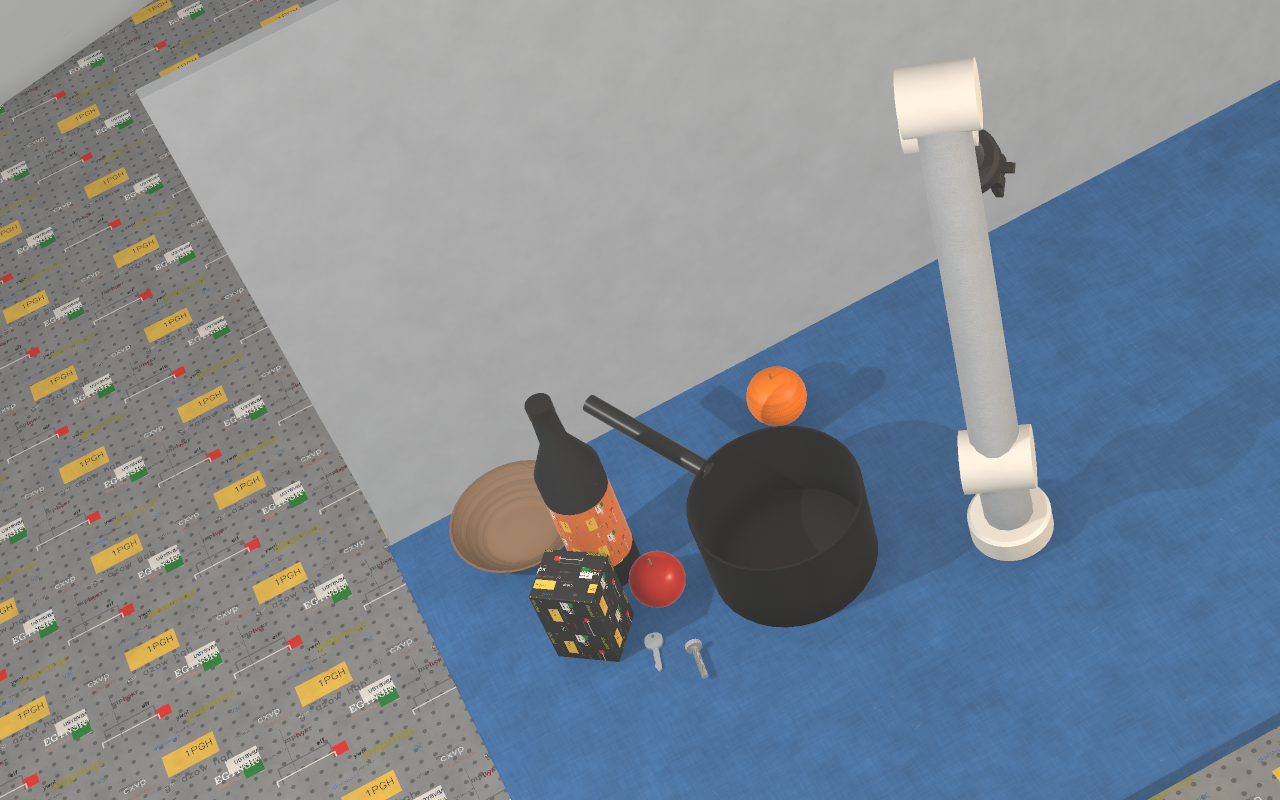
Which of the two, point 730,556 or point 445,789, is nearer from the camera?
point 730,556

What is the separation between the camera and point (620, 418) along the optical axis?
101.84 inches

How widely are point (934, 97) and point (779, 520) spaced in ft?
2.098

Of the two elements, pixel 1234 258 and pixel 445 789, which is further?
pixel 445 789

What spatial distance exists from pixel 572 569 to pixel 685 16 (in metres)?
0.784

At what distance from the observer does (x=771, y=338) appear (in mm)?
3317

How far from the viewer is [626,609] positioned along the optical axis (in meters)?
2.551

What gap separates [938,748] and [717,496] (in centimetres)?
40.3

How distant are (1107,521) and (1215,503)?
11.8 cm

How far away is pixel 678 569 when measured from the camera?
254.4cm

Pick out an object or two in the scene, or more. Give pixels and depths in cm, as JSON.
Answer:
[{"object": "key", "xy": [655, 646], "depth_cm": 253.6}, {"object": "bottle", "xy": [578, 491], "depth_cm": 246.8}]

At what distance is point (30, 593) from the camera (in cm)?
391.9

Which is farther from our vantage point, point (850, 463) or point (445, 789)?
point (445, 789)

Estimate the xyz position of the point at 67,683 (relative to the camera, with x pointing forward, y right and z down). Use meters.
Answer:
(3.769, -0.960, 0.476)

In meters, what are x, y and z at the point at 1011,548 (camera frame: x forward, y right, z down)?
(2.471, 0.409, 0.163)

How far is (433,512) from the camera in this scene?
3.259m

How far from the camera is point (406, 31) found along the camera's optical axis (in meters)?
2.697

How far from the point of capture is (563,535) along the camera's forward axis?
8.341 ft
